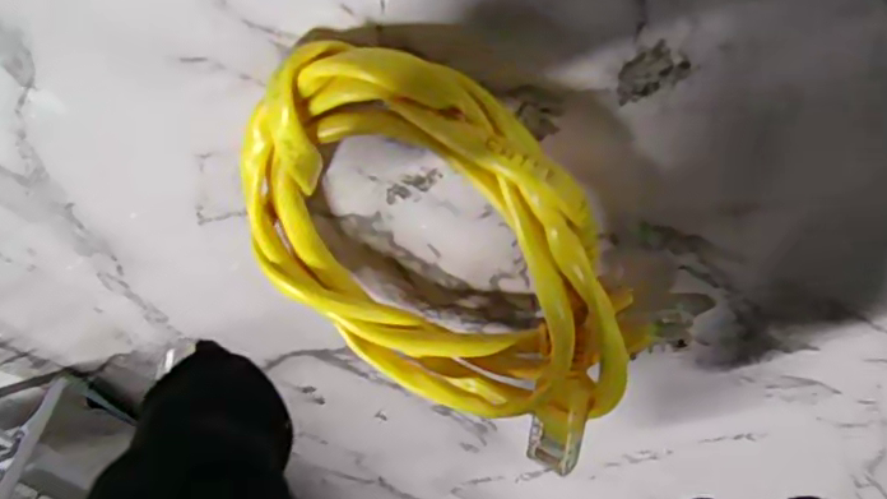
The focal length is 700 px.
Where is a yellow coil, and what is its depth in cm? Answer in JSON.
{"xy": [348, 92], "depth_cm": 12.3}
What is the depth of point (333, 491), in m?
0.291
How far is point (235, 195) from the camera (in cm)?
16.0
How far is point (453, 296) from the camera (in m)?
0.182
